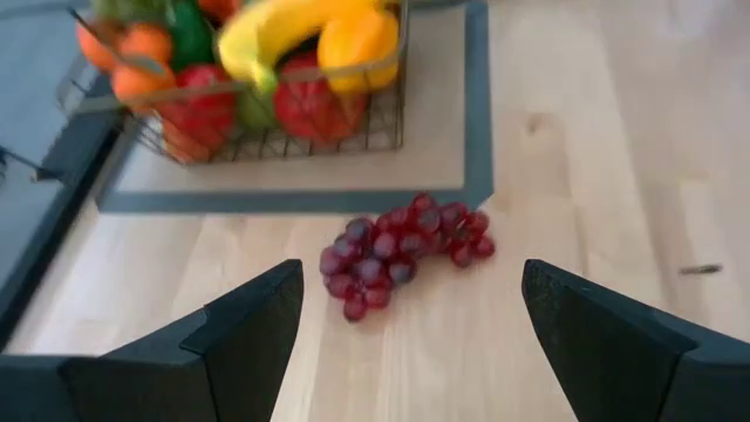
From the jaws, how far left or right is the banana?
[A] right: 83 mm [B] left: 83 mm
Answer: B
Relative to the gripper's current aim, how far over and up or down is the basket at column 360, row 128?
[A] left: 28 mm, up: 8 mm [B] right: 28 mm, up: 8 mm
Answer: A
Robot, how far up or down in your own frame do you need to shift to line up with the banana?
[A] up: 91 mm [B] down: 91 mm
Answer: A
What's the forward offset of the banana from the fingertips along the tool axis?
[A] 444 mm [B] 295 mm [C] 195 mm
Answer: C
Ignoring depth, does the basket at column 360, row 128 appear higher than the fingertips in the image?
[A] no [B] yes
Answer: B
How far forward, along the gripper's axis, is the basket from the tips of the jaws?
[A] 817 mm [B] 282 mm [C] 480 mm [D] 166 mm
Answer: B
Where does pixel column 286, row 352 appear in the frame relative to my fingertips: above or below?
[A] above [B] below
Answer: B
